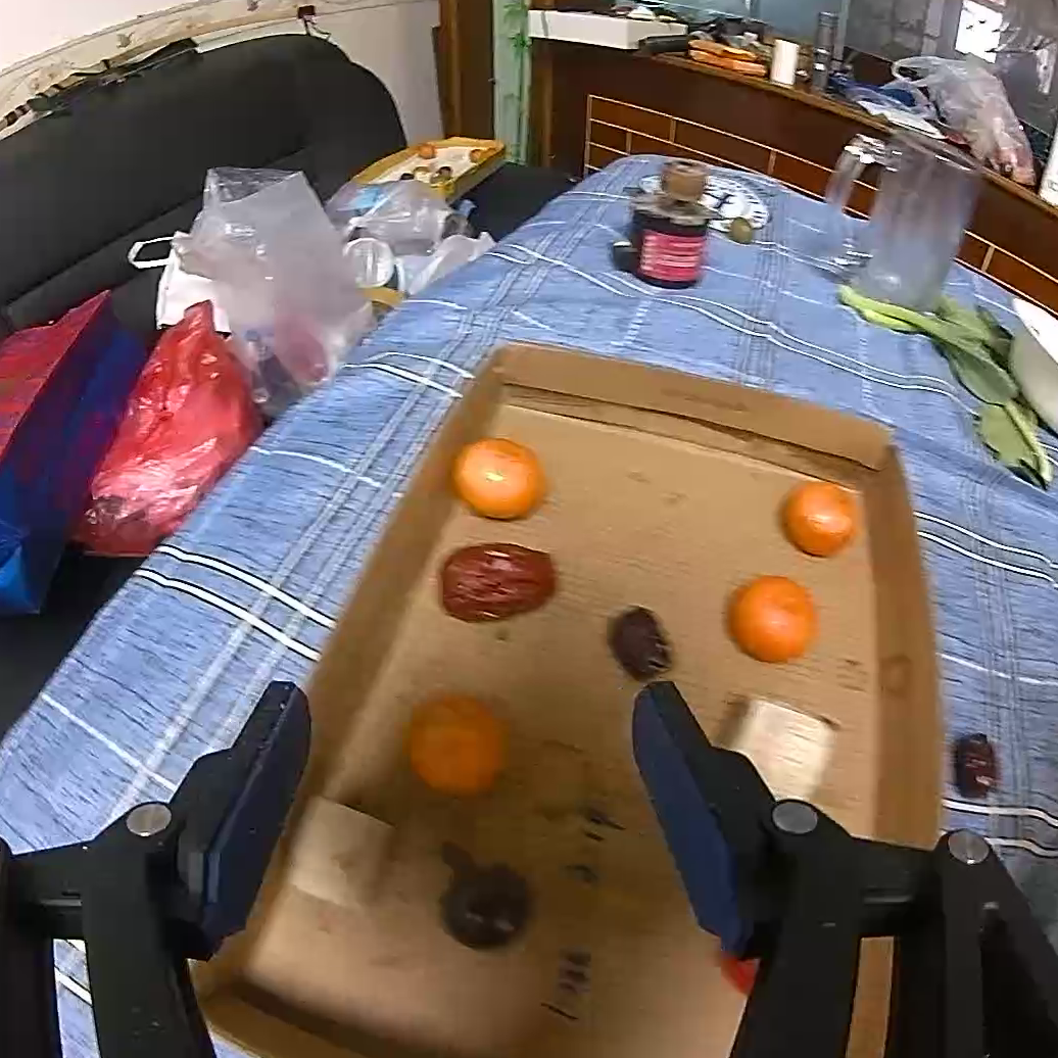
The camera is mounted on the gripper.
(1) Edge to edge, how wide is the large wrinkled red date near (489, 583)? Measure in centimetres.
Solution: approx. 2.8 cm
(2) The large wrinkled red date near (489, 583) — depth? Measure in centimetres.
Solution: approx. 22.5 cm
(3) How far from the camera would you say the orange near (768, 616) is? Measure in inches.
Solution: approx. 8.2 in
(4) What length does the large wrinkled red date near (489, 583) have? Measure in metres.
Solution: approx. 0.042 m
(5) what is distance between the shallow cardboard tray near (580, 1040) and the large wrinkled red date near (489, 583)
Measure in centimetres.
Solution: approx. 16.1 cm
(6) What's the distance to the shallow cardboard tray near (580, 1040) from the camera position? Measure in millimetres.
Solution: approx. 140 mm
